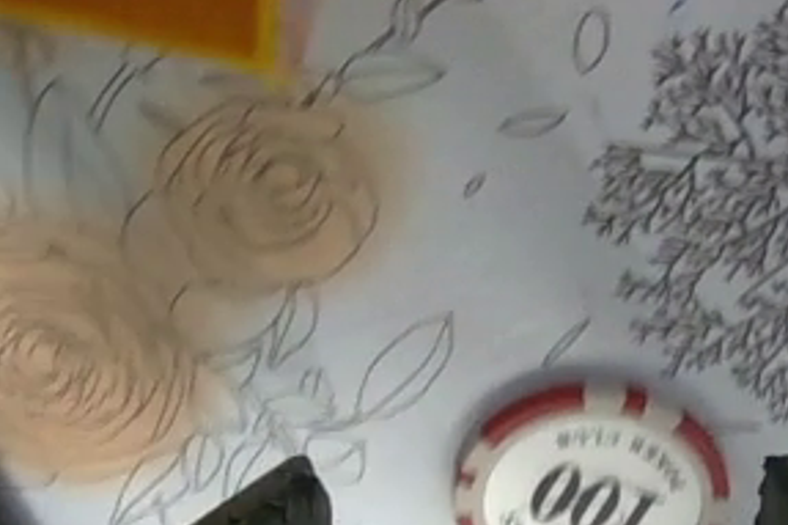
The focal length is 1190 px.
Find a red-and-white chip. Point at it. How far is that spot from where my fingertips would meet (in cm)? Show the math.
Where the fingertips would meet: pixel (542, 481), depth: about 14.9 cm
Red-and-white chip: pixel (591, 471), depth: about 17.3 cm
Ahead = object depth - fingertip depth = 17.3 - 14.9 = 2.4 cm
Right of the fingertips: about 0.7 cm
Down from the fingertips: about 0.2 cm
Straight-line distance = sqrt(ahead^2 + right^2 + down^2) = sqrt(2.4^2 + 0.7^2 + 0.2^2) = 2.5 cm
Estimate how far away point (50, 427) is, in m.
0.168
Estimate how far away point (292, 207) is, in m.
0.150
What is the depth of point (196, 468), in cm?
17.3
